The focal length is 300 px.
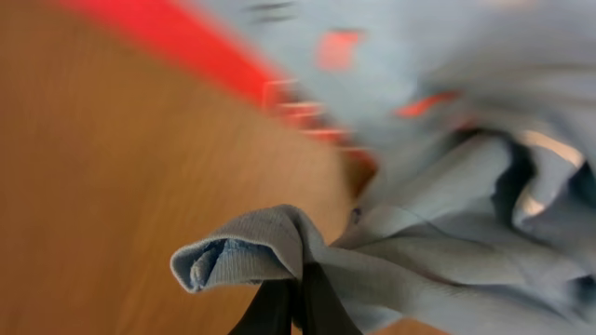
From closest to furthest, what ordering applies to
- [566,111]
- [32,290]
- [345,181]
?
1. [566,111]
2. [345,181]
3. [32,290]

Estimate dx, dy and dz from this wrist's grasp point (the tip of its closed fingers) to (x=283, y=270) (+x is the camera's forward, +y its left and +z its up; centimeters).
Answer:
(-1.1, 0.3, 0.6)

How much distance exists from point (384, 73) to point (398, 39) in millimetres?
18

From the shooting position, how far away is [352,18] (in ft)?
0.522

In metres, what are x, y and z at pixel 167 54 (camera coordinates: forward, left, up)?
(0.207, 0.088, 0.077)

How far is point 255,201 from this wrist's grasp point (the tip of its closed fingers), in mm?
115

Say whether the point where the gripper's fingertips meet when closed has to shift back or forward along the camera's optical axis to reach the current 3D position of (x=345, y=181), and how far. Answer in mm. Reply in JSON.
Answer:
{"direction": "forward", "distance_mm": 92}

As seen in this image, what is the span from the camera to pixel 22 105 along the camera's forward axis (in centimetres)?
25.5

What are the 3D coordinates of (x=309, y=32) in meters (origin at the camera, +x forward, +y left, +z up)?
(0.167, -0.008, 0.074)

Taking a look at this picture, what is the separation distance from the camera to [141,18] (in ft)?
0.670

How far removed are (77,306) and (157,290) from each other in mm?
96

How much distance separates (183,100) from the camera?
0.211 m

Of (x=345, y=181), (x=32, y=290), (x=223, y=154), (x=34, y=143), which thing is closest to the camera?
(x=345, y=181)

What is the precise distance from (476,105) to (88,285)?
326 mm

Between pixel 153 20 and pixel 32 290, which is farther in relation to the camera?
pixel 32 290

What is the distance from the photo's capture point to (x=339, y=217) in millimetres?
191

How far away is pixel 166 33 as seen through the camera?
200mm

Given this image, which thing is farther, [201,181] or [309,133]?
[201,181]

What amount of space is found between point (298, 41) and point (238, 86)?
48mm

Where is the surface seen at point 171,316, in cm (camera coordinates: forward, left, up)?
(24.4, 10.0, -12.2)

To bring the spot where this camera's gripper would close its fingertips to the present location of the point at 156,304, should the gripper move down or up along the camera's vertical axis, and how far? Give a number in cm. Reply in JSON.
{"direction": "down", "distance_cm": 7.9}

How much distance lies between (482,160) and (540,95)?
1.51 inches

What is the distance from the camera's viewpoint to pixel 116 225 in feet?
0.805

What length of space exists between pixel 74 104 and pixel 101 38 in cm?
5.8

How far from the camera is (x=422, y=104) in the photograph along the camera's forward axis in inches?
6.29

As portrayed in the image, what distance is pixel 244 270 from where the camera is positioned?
3.69 inches

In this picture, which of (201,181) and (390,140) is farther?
(201,181)
